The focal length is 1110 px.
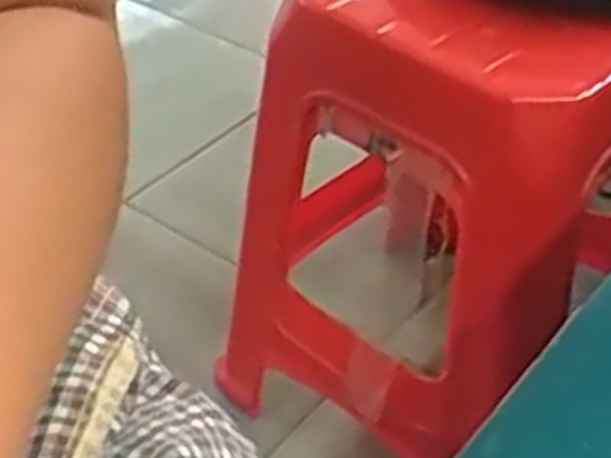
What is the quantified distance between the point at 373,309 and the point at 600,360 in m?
1.146

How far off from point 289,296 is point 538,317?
28.7cm

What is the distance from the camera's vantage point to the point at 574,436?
0.249 metres

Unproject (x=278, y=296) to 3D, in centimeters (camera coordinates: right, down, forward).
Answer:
(-2.6, 6.4, 105.4)

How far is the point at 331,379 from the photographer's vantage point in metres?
1.038

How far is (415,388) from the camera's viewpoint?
37.50 inches

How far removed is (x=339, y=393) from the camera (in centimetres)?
103.6

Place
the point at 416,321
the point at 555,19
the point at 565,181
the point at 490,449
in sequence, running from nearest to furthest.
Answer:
the point at 490,449 → the point at 565,181 → the point at 555,19 → the point at 416,321

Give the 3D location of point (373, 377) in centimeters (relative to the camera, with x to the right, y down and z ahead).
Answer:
(6.1, 13.3, 99.4)

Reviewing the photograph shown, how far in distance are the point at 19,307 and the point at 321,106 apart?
2.319 ft

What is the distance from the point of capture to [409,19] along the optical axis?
0.888m

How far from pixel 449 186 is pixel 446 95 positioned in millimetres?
76

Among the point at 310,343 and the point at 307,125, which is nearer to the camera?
the point at 307,125

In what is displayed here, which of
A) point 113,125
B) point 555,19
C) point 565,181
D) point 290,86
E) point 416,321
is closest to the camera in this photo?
point 113,125

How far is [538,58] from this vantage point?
842 mm

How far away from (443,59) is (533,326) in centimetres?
21.1

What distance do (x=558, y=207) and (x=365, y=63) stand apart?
0.188 m

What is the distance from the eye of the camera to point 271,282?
106.2 cm

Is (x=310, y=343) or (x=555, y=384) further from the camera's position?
(x=310, y=343)

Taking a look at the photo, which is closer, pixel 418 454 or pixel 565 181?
pixel 565 181

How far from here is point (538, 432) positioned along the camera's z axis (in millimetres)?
251

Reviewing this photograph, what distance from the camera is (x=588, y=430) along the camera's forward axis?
9.89 inches

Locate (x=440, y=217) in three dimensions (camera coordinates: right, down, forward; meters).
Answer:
(0.105, -0.009, 0.865)
